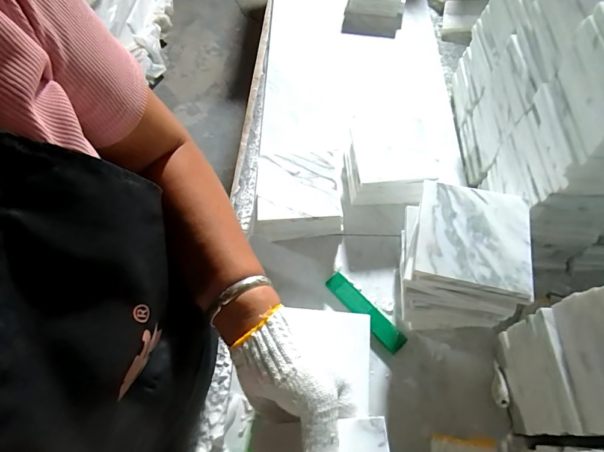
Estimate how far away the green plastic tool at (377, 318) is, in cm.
45.6
